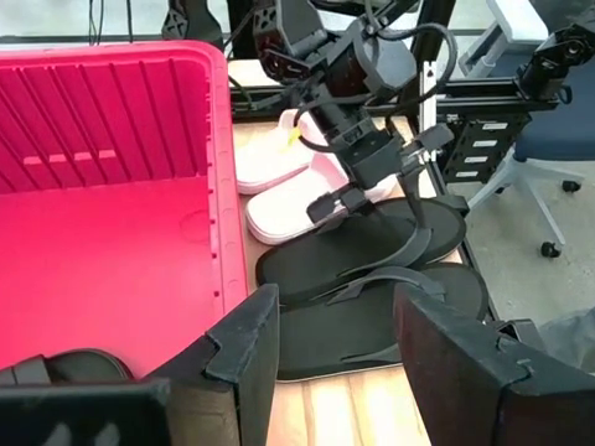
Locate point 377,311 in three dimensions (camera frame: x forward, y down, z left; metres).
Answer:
(0.468, 0.104, -0.093)

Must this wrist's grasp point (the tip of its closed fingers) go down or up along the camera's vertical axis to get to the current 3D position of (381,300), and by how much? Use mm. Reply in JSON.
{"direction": "down", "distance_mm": 72}

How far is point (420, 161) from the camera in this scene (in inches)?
17.65

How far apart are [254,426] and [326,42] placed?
43.1 cm

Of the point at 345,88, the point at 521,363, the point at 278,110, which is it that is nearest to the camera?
the point at 521,363

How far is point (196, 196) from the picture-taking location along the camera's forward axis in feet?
1.898

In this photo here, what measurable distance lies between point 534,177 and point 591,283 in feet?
1.510

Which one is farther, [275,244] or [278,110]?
[278,110]

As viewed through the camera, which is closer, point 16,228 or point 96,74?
point 96,74

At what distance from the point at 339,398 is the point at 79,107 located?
45.0 centimetres

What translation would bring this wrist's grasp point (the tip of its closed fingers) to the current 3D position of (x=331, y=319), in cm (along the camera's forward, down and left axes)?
(35.5, 9.1, -2.8)

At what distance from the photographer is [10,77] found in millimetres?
436

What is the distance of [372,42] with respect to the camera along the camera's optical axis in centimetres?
37.5

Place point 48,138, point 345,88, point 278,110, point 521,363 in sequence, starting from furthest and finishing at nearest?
point 278,110, point 48,138, point 345,88, point 521,363

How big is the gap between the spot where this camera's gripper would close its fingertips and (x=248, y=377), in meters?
0.047

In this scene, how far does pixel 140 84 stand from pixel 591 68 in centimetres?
150.2

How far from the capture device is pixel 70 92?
0.462 m

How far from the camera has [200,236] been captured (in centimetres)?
53.9

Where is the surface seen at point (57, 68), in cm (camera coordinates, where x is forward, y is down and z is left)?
(43.8, -16.8, 26.2)

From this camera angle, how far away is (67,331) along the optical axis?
460 millimetres

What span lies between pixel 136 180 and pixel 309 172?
25.1cm

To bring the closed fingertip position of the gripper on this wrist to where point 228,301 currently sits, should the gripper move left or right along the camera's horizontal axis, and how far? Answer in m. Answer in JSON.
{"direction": "left", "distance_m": 0.058}

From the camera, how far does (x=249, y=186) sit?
0.566m

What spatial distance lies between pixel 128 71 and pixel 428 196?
17.11 inches

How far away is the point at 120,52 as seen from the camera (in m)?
0.441

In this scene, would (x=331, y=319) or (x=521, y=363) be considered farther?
(x=331, y=319)

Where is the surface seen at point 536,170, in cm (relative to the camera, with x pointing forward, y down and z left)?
(160.8, -21.3, -96.6)
